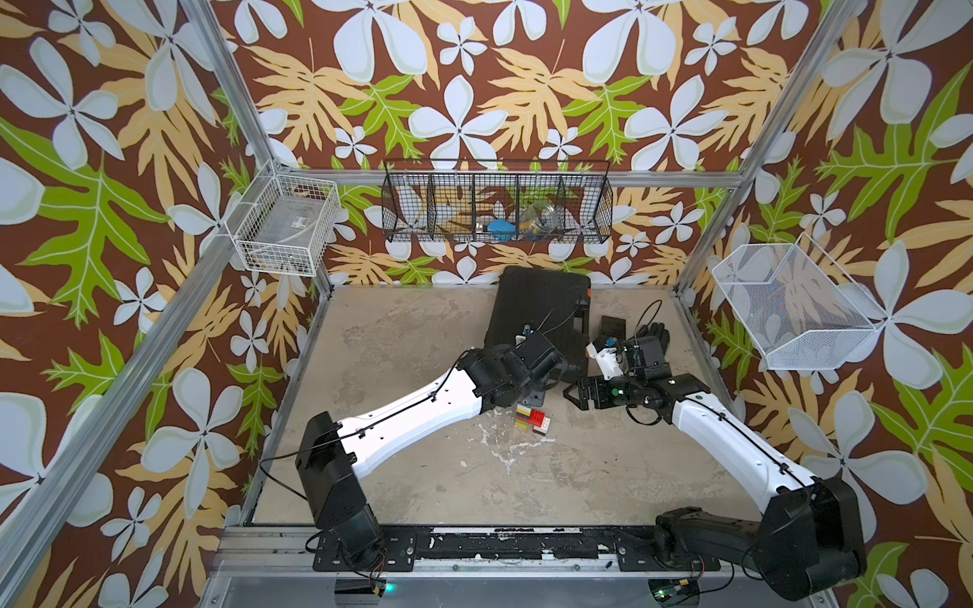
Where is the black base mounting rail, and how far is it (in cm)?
(629, 549), 75.2 cm
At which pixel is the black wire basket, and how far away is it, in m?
(453, 200), 0.975 m
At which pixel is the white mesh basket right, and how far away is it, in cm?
(795, 306), 80.4 cm
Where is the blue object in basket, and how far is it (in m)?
(499, 227), 0.959 m
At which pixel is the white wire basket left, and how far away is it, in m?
(279, 223), 0.869 m
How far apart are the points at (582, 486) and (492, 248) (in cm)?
70.4
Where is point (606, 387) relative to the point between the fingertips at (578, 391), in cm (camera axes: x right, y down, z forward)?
3.2, -2.6, -10.0
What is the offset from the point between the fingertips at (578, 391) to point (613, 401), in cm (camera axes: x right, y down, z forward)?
4.3, -0.1, -10.7
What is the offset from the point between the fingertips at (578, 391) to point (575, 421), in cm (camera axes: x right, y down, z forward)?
1.6, 9.1, 9.3
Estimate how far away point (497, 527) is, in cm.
79.0
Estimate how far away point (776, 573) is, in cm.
43.0
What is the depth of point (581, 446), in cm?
90.8
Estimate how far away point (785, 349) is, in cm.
66.7
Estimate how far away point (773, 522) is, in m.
0.42
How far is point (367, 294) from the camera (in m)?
1.24
